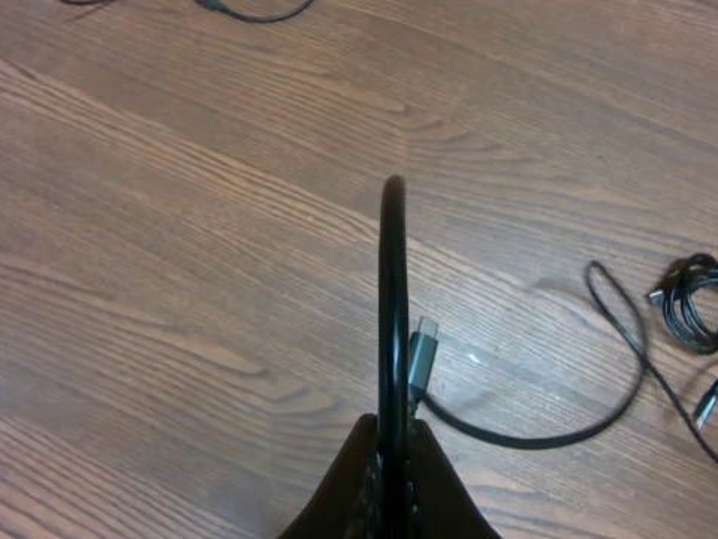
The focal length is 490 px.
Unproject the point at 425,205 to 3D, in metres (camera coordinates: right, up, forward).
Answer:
(0.063, 0.060, 0.455)

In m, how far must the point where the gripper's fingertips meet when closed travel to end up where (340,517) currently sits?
0.04

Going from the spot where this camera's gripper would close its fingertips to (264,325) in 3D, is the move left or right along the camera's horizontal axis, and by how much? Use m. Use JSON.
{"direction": "left", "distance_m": 0.089}

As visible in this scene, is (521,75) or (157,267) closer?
(157,267)

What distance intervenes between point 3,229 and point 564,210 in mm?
519

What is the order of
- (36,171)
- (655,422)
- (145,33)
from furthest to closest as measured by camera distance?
1. (145,33)
2. (36,171)
3. (655,422)

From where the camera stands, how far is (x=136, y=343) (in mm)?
437

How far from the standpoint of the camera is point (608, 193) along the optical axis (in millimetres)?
450

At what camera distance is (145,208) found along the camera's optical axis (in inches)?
18.32

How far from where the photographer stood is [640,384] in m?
0.41

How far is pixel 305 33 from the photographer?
0.50 metres

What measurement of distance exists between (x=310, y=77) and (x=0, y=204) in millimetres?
311

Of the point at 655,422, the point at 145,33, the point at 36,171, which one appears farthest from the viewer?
the point at 145,33

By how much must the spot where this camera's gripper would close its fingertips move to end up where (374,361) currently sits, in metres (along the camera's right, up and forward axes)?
(0.007, -0.046, 0.330)

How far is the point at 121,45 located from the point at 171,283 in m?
0.26

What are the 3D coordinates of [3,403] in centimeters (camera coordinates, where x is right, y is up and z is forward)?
(-29.7, -11.3, 43.1)

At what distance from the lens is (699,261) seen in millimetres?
416

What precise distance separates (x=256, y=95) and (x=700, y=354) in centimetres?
48.4

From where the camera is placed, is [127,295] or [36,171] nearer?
[127,295]

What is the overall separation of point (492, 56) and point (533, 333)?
0.28m

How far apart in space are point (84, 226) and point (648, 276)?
1.715 feet

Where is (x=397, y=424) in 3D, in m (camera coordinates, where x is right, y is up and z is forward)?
(0.007, -0.027, 0.086)

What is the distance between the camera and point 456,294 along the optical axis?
43.5cm

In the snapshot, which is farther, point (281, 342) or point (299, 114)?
point (299, 114)

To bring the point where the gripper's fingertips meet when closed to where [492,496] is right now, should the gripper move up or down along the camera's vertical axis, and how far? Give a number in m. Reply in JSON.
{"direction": "down", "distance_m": 0.155}

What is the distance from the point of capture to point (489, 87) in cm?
48.1

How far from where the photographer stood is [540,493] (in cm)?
39.4
